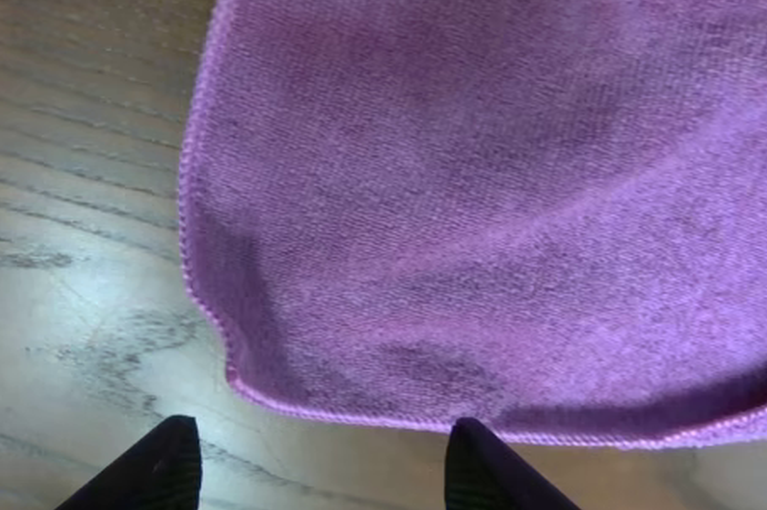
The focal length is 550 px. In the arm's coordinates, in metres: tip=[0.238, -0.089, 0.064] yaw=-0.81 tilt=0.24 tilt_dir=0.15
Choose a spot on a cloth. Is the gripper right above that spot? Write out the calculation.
Cloth: at (519, 166)
Going straight down, the gripper lands at: (281, 296)
Error right in the picture ~ 0.072 m
Error up in the picture ~ 0.041 m
Picture right, in the arm's axes = (cos(yaw), sin(yaw)) = (cos(-0.81), sin(-0.81)) = (0.689, -0.724)
Picture up, in the arm's axes = (-sin(yaw), cos(yaw)) = (0.724, 0.689)
Move = error right * picture right + error up * picture up = 0.072 * (0.689, -0.724) + 0.041 * (0.724, 0.689) = (0.079, -0.024) m
New position = tip + move = (0.238, -0.089) + (0.079, -0.024) = (0.317, -0.113) m
Length of the move = sqrt(0.079**2 + (-0.024)**2) = 0.083 m
Lined up (within 0.02 m)? 0.083 >= 0.02, so no
